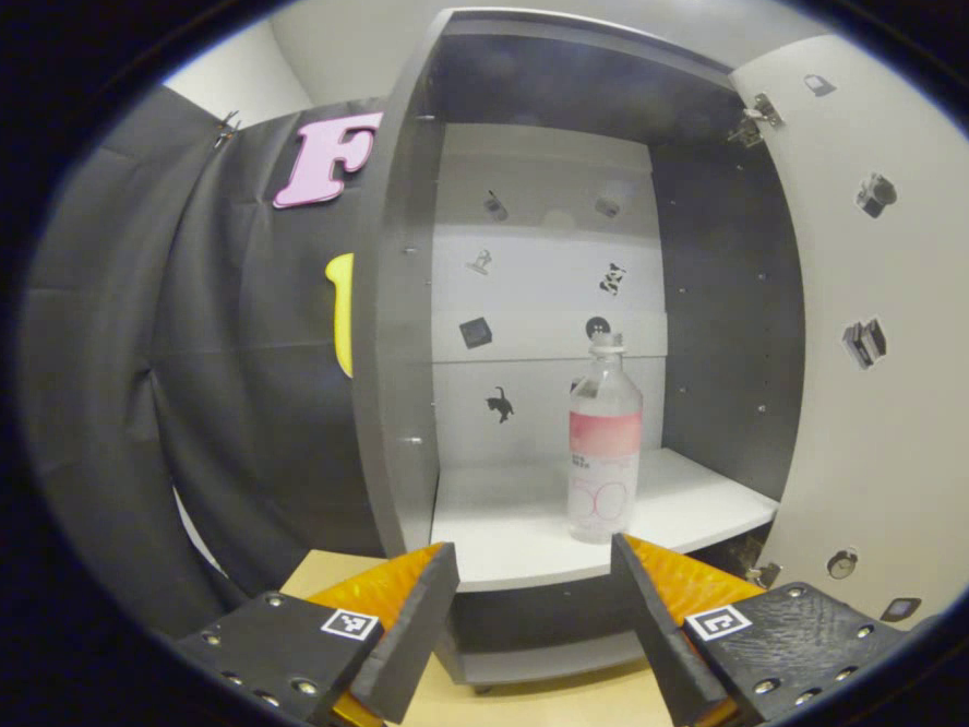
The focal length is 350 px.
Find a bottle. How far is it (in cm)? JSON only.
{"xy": [606, 397], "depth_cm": 26.1}
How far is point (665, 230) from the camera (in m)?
0.500
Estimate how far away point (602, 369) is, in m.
0.272
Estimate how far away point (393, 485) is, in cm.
18.1
